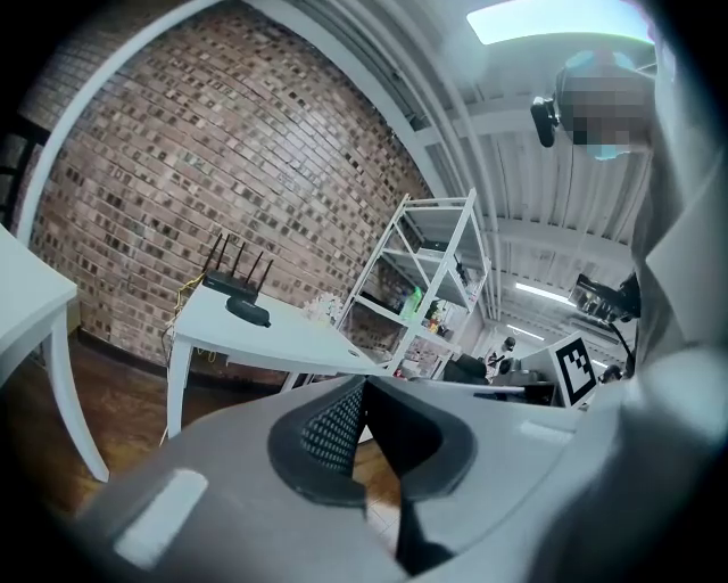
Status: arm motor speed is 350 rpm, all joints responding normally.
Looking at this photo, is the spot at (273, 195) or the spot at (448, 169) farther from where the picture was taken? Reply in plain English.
The spot at (448, 169), I'd say.

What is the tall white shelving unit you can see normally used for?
It is normally used for storing and displaying items.

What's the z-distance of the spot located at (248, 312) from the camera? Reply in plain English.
Depth: 0.511 metres.

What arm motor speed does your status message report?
The reported arm motor speed is 350 rpm.

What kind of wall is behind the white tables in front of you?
It is a brick wall.

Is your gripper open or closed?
Your gripper looks partly open, with a gap between its two dark fingers.

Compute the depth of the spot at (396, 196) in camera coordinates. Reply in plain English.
Approximately 1.332 metres.

